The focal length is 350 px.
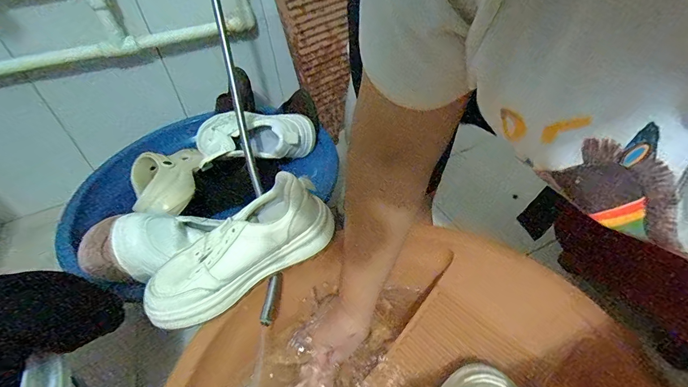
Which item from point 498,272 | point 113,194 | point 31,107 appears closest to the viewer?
point 498,272

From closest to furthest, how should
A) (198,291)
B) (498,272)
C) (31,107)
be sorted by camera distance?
(198,291), (498,272), (31,107)

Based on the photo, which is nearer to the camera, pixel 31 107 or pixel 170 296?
pixel 170 296

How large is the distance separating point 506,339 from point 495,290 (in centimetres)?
5.7

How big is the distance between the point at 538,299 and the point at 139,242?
51.8 cm

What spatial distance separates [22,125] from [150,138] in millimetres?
335

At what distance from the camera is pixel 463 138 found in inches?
17.77

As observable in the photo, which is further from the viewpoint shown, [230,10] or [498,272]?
[230,10]

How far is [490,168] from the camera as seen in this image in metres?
0.46

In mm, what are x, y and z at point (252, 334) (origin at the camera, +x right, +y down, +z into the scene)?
(-120, 185, 458)

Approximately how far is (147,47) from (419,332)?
0.75m

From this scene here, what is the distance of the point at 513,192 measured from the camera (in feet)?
1.49

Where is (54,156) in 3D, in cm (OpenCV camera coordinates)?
(-81.9, -10.6, 98.8)

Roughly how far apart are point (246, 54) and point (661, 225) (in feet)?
2.78

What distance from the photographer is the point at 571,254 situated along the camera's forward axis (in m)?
0.42

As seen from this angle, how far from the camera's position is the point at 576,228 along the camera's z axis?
42.9cm

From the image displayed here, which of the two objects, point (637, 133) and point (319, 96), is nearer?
point (637, 133)

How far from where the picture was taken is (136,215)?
49.2 cm

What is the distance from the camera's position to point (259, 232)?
0.41 metres

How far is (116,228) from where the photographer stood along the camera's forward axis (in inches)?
18.39

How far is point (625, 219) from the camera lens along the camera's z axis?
7.38 inches

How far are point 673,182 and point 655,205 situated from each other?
0.01 metres

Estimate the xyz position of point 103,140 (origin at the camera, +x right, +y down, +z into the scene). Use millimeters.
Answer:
(-728, -161, 1060)
